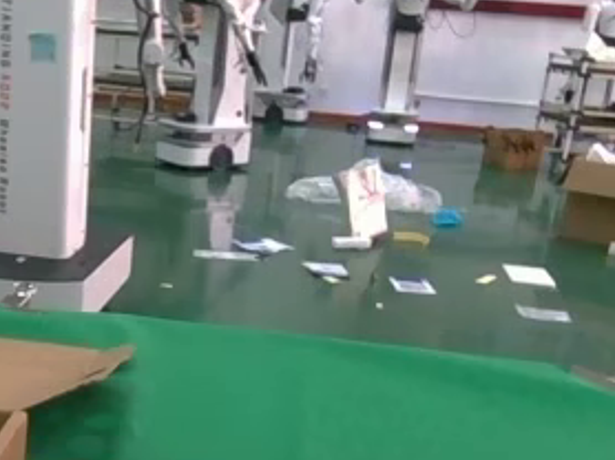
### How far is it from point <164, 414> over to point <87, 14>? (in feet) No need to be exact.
7 feet

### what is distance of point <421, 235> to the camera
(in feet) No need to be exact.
15 feet

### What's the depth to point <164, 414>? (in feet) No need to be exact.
2 feet

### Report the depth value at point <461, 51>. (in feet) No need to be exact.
24 feet

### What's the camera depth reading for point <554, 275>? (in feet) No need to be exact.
14 feet

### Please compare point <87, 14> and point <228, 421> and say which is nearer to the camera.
point <228, 421>

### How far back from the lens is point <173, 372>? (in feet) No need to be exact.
2 feet

